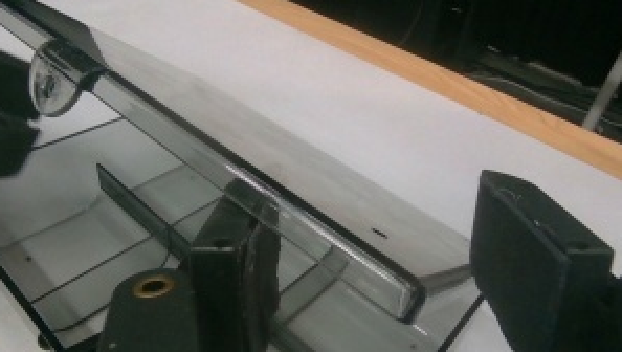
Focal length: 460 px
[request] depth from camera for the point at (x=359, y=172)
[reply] Around 11.1 inches.
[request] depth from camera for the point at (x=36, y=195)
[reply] Around 9.5 inches.
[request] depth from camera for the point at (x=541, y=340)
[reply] Around 2.7 inches.
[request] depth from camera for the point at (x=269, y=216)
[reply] Around 3.2 inches.
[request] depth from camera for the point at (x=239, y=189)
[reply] Around 3.3 inches.
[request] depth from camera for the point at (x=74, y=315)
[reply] Around 7.4 inches.
